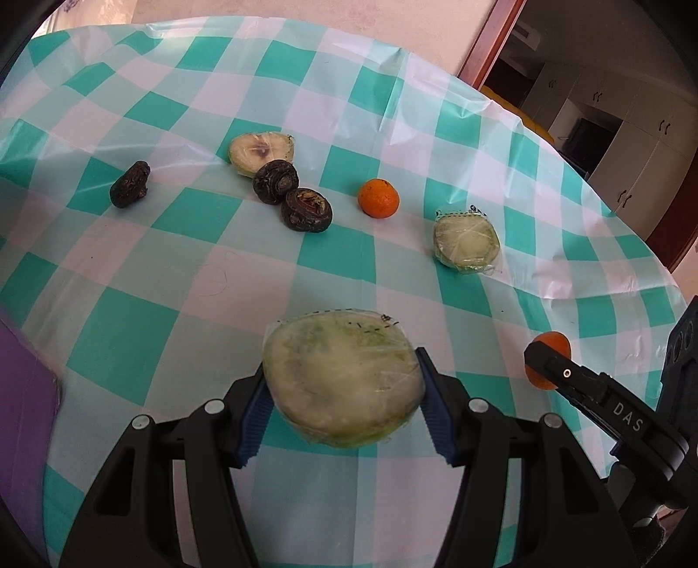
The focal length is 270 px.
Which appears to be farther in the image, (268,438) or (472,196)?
(472,196)

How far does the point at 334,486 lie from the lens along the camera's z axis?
98 millimetres

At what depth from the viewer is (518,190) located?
11.65 inches

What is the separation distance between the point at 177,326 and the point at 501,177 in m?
0.374

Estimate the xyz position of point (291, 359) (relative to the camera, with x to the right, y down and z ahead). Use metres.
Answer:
(-0.021, 0.027, 0.096)

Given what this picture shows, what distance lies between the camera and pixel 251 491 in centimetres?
8.5

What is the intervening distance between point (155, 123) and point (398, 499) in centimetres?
34.5

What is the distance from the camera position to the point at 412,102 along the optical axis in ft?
0.853

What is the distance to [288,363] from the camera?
0.312 feet

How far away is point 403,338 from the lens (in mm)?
111

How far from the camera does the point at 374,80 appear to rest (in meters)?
0.245

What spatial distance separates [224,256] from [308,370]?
0.107 meters

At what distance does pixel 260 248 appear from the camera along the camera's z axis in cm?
17.6

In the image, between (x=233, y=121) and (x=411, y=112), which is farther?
(x=411, y=112)

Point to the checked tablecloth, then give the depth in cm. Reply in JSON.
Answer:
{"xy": [130, 336], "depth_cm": 10.6}

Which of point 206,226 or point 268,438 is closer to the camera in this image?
point 268,438

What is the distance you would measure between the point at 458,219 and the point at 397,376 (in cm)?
18.1

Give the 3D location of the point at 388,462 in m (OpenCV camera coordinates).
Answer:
(0.020, 0.087, 0.113)
